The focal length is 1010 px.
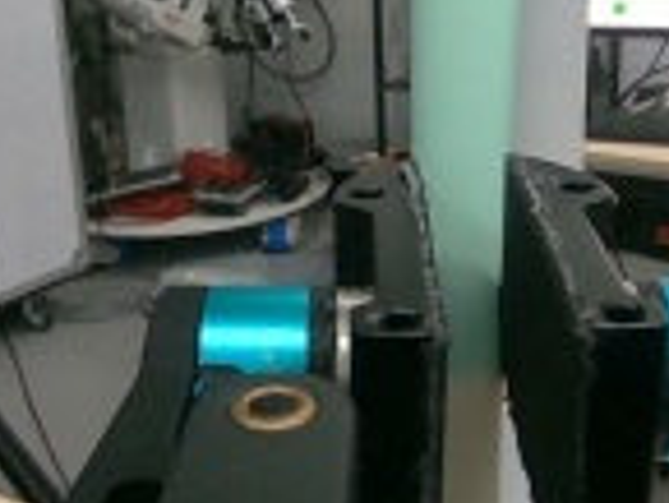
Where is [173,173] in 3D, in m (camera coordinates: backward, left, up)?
(-3.186, 0.507, 0.250)

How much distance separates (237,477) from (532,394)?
37mm

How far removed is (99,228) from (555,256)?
301.3 centimetres

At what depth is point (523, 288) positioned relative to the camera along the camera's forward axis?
0.310 ft

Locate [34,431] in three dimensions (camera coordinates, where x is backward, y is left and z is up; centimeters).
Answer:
(-216.3, 63.5, -38.1)

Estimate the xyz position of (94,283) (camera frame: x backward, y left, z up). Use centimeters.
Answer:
(-297.3, 70.1, -9.3)

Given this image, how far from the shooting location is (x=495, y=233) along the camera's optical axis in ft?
0.348

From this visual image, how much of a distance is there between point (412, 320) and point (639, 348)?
0.056 feet

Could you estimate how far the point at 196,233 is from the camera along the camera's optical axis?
9.894 ft

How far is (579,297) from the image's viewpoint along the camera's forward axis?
78mm

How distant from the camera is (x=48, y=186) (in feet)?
8.930

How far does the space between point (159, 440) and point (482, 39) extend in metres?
0.056

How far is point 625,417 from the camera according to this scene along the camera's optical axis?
7.6 cm

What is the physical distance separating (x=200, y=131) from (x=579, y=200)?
3.273 metres

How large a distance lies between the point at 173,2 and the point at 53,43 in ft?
1.710

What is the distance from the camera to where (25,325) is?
2.690 m

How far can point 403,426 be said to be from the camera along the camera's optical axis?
0.078 meters

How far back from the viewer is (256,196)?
10.386 feet
